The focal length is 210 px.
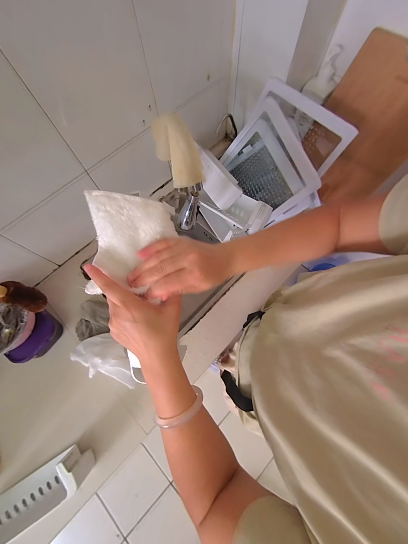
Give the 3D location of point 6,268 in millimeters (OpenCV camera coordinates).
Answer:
(-529, -11, 565)

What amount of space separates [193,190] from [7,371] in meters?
0.700

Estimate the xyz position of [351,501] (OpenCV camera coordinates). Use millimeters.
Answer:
(97, 150, 138)

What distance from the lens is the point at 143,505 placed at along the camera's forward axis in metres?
1.165

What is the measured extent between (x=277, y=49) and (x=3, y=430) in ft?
4.090

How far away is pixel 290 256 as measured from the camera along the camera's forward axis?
1.127 ft

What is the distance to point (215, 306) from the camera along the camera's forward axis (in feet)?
2.060

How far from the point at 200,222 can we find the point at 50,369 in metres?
0.637

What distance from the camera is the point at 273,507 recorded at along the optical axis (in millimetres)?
192

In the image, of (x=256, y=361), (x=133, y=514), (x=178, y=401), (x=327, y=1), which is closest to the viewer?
(x=178, y=401)

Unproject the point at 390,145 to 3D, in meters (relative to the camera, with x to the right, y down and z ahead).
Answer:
(0.508, -0.346, 0.576)

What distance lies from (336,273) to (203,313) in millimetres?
402

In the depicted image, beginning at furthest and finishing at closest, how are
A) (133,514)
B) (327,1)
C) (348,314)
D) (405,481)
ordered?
(133,514) → (327,1) → (348,314) → (405,481)

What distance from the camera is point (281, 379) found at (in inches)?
10.54

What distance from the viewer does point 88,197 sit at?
0.887 feet

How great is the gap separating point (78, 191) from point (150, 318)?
0.484 meters

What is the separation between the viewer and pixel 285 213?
1.951 feet

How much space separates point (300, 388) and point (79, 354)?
0.556m

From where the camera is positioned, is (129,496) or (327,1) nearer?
(327,1)

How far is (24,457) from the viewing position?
1.690 feet

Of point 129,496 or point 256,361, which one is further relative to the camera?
point 129,496

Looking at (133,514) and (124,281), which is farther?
(133,514)

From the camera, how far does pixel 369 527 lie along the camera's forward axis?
4.90 inches
